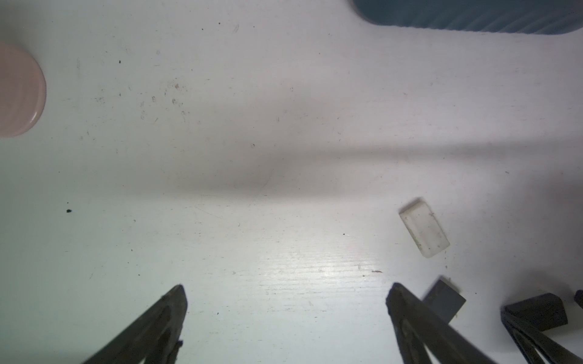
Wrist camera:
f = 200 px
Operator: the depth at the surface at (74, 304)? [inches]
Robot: approximately 8.7 inches
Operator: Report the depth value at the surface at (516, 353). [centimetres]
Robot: approximately 19.8 centimetres
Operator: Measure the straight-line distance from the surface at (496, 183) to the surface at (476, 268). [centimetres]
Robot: approximately 7.9 centimetres
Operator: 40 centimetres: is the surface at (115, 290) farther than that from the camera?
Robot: no
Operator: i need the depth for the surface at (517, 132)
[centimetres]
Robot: approximately 19.2 centimetres
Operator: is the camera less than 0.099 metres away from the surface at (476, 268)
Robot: no
